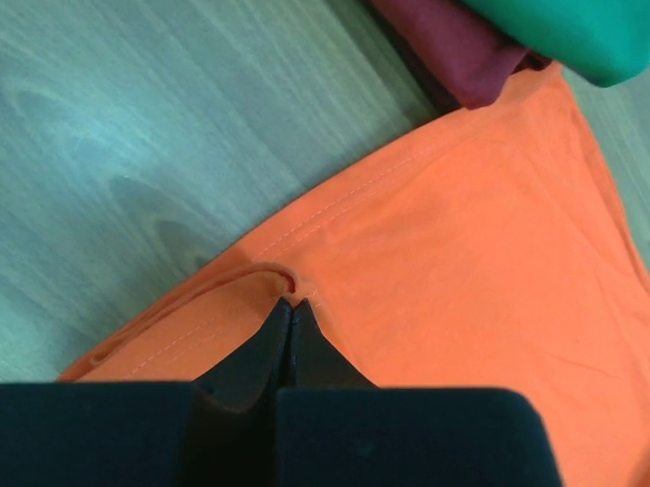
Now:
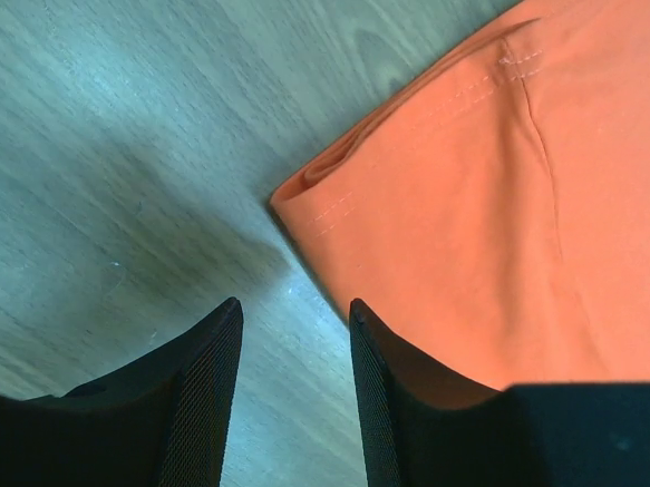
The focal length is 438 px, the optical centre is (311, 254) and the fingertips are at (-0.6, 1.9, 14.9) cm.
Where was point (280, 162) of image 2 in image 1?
[84, 339]
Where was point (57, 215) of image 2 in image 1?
out of view
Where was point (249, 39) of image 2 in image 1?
[49, 243]
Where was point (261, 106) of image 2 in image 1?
[63, 295]
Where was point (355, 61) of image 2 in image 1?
[157, 247]
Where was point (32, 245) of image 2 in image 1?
out of view
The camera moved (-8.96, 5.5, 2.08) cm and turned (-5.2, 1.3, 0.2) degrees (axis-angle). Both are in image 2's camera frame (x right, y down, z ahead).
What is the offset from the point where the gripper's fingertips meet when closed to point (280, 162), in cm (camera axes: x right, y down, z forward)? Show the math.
Match in image 1: (84, 339)
Lens distortion: small
Corrected for the turn = (84, 339) rotated by (5.2, -1.3, -0.2) degrees = (75, 300)
Disparity in x = 75 − 280 = -205 px
Pixels from centre = 75 − 311 = -236 px
Depth = (focal length × move right − pixels from centre × move ahead) / disparity = (438 × (-8.96) − (-236) × 2.08) / (-205) = (-3924.48 − (-490.88)) / (-205) = -3433.6 / (-205) = 16.7 cm
Right of the camera = (x − centre x) × depth / focal length = (280 − 311) × 16.7 / 438 = -1.2 cm
Down from the camera = (y − centre y) × depth / focal length = (162 − 254) × 16.7 / 438 = -3.5 cm
Offset = (right, down, depth) − fingertips = (-1.2, -3.5, 16.7) − (-0.6, 1.9, 14.9) = (-0.6, -5.4, 1.8) cm
Between the fingers? no
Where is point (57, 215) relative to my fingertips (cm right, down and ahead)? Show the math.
Match in image 1: out of view, so can't triangulate
Estimated depth ≈ 14.0 cm
Right of the camera = (x − centre x) × depth / focal length = (57 − 311) × 14.0 / 438 = -8.1 cm
Down from the camera = (y − centre y) × depth / focal length = (215 − 254) × 14.0 / 438 = -1.2 cm
Offset = (right, down, depth) − fingertips = (-8.1, -1.2, 14.0) − (-0.6, 1.9, 14.9) = (-7.5, -3.1, -0.9) cm
Between the fingers? no
